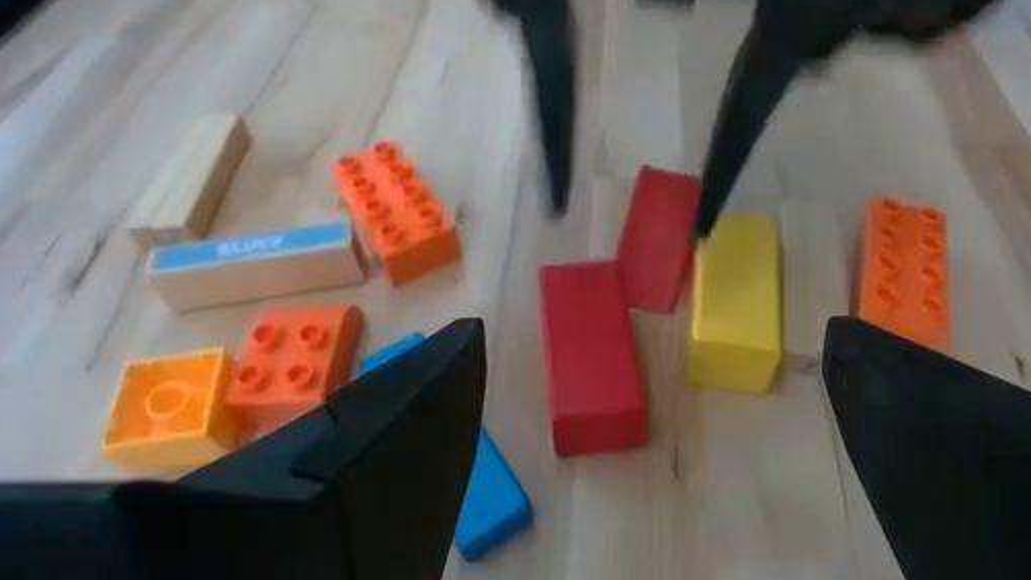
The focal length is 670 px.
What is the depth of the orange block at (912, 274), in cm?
25.7
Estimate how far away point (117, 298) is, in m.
0.266
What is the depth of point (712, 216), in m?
0.201
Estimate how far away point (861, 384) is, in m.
0.094
